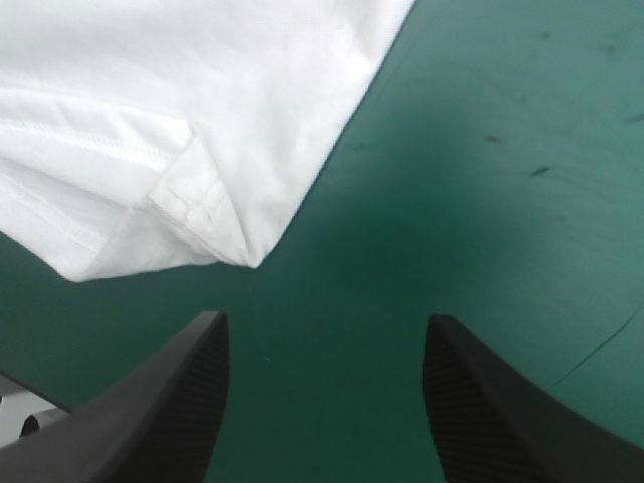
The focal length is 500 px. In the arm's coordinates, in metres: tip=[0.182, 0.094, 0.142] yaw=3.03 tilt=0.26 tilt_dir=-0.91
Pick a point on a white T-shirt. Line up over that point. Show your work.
White T-shirt: pixel (171, 128)
Where the gripper would land: (355, 277)
Error right in the picture: about -0.067 m
Error up in the picture: about 0.052 m
Picture right, in the arm's axes = (cos(yaw), sin(yaw)) = (cos(3.03), sin(3.03)) = (-0.994, 0.111)
Picture up, in the arm's axes = (-sin(yaw), cos(yaw)) = (-0.111, -0.994)
Move = error right * picture right + error up * picture up = -0.067 * (-0.994, 0.111) + 0.052 * (-0.111, -0.994) = (0.061, -0.059) m
Target = tip + move = (0.182, 0.094) + (0.061, -0.059) = (0.243, 0.035) m
Length of the move = sqrt(0.061^2 + (-0.059)^2) = 0.085 m
Lined up already (within 0.02 m)? 0.085 >= 0.02, so no
